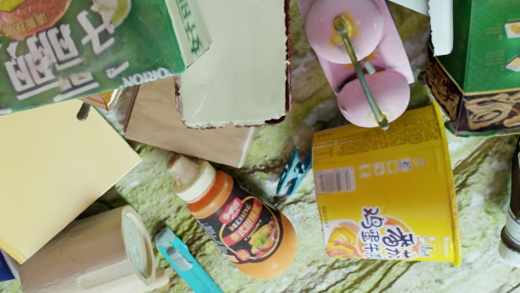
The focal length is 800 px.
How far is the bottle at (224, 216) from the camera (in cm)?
73.7
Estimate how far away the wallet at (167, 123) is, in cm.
69.2
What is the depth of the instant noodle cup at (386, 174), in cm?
68.3
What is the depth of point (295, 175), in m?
0.736
